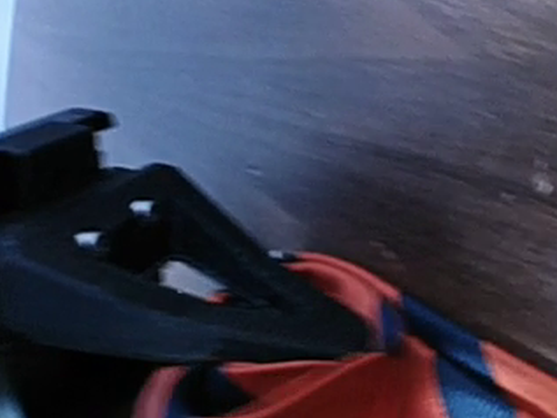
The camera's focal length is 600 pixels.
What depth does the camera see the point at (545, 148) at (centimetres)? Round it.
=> 10 centimetres
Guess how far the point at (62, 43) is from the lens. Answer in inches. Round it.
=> 16 inches
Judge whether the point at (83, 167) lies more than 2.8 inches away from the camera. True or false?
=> true
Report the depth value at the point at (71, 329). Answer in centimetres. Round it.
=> 12 centimetres
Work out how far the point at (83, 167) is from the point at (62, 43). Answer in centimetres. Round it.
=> 28 centimetres
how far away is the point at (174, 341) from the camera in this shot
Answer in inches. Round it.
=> 5 inches
